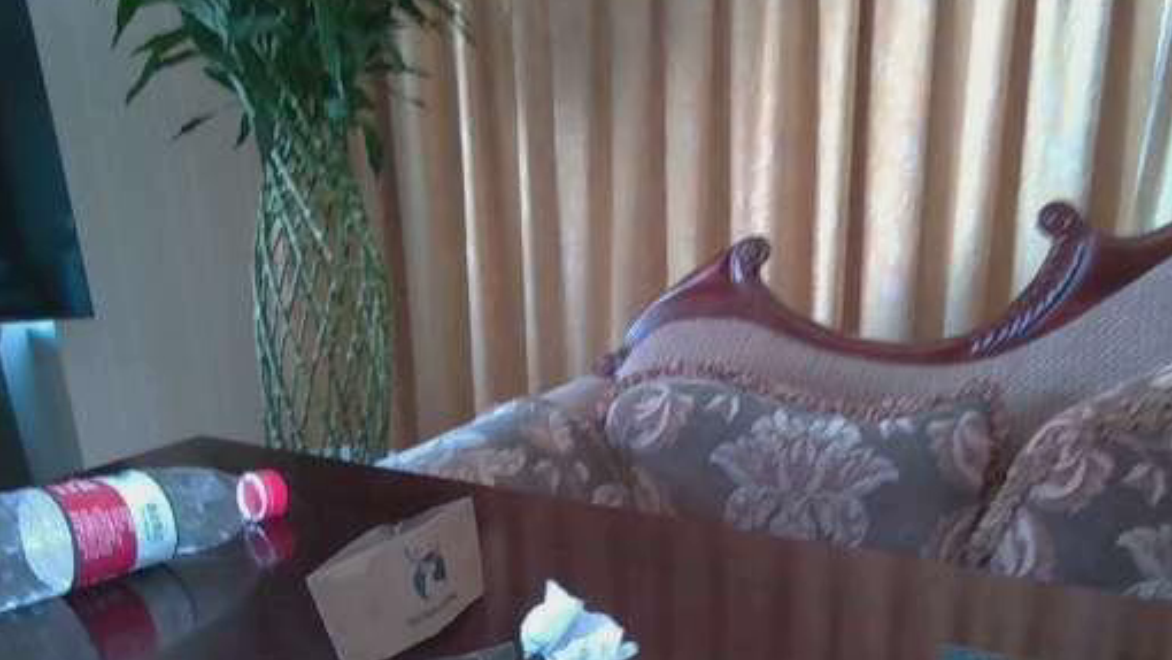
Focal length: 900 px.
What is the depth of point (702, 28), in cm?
221.3
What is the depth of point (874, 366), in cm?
167.1
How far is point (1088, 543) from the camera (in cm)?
131.4
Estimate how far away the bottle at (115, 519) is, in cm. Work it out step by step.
Actual size ≈ 5.6 cm
Opposite edges: (105, 477), (128, 571)
Size in pixels = √((128 − 105)² + (571 − 477)²) = 97 px
Distance from the camera = focal length × actual size / size in pixels = 900 × 5.6 / 97 = 52.0 cm
